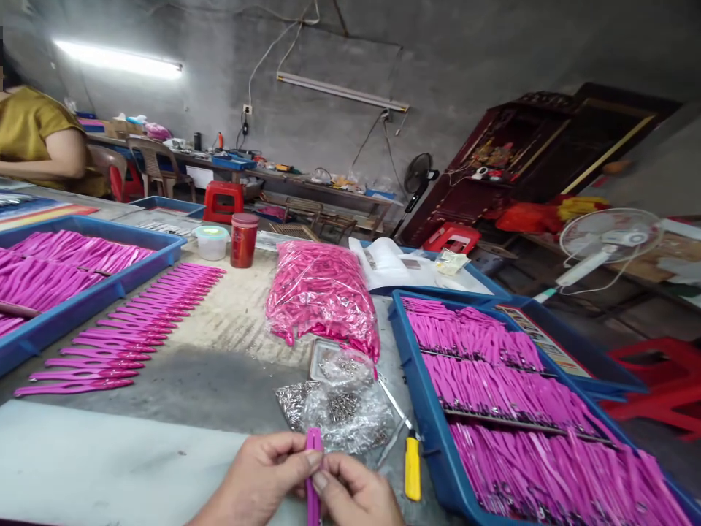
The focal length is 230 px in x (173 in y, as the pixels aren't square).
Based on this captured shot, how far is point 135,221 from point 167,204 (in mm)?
652

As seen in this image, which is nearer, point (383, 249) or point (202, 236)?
point (202, 236)

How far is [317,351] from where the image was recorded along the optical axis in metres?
0.410

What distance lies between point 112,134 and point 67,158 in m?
2.075

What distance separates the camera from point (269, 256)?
2.237 ft

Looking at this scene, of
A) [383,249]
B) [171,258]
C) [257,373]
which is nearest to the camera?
[257,373]

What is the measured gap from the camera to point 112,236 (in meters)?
0.493

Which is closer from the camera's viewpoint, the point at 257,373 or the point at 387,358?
the point at 257,373

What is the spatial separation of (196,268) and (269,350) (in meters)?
0.329

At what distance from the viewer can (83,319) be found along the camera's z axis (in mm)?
303

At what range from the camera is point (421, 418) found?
356 mm

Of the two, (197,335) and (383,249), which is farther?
(383,249)

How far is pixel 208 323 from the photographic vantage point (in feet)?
1.287

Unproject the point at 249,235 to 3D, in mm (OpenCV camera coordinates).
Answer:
(-249, -91, 525)

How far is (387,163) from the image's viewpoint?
2.481 m

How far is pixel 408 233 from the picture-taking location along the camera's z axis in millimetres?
3009

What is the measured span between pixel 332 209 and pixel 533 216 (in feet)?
6.593

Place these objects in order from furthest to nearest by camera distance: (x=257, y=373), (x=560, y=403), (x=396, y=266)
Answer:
(x=396, y=266) → (x=560, y=403) → (x=257, y=373)

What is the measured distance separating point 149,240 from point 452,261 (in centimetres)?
96.0

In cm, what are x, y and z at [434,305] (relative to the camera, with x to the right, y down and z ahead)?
(19.2, 13.4, 58.2)

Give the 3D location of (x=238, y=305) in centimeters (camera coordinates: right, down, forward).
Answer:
(-24.6, 12.5, 46.1)

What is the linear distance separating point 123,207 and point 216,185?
127.9 centimetres

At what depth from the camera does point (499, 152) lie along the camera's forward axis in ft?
7.834
